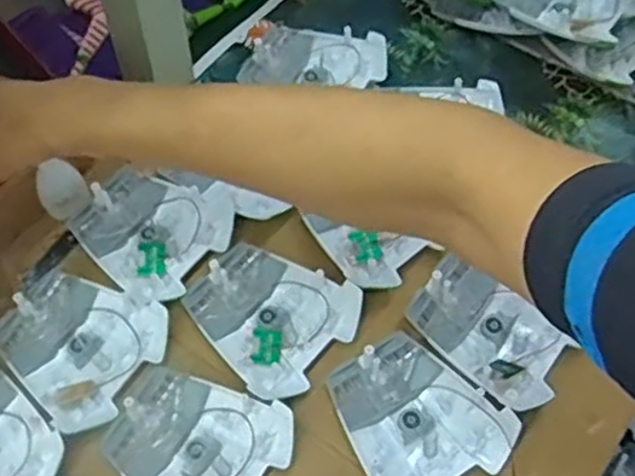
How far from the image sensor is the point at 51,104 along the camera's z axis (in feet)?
1.361

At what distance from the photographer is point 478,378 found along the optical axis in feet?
1.609

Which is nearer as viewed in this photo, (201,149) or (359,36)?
(201,149)

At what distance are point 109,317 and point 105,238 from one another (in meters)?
0.064

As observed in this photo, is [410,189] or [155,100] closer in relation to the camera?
[410,189]

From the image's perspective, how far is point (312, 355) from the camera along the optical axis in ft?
1.635

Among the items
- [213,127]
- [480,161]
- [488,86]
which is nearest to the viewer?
[480,161]

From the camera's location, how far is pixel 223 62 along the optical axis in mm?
662

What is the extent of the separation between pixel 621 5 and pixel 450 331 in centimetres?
31.6

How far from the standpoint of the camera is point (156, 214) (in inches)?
21.72

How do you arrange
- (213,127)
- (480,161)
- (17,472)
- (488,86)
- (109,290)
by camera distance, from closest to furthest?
(480,161) → (213,127) → (17,472) → (109,290) → (488,86)

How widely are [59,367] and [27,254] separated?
105 mm

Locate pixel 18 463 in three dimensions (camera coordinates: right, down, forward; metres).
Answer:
(-0.192, 0.145, 0.460)

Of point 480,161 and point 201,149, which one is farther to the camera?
point 201,149

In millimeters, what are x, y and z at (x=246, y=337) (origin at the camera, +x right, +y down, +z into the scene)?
(-49, 68, 502)

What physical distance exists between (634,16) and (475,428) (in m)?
0.369

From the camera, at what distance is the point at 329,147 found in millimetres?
379

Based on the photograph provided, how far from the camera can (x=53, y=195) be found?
54.2cm

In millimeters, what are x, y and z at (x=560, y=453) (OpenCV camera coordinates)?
(158, 140, 484)

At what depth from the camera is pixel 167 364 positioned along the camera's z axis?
1.618 feet

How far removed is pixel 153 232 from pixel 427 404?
0.764ft

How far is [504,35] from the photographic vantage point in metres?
0.660

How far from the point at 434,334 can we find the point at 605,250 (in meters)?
0.238
